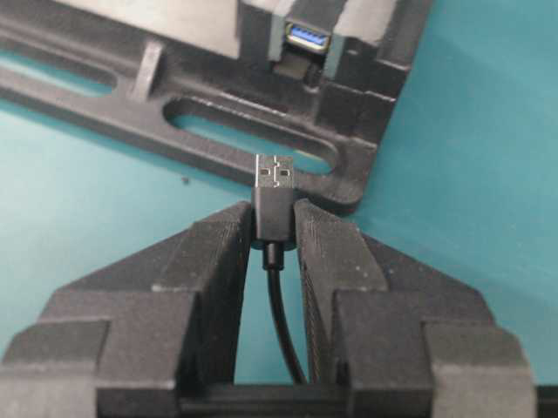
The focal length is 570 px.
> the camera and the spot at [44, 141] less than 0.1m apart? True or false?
false
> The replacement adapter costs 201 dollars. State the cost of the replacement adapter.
201 dollars
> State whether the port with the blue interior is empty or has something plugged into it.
It is empty
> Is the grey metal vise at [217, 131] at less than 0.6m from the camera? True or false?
true
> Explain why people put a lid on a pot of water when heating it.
A lid traps heat and steam, so the water boils faster.
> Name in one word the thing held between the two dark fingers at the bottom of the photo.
Plug
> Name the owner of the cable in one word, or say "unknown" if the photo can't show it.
Unknown
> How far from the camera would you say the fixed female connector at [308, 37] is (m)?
0.211m
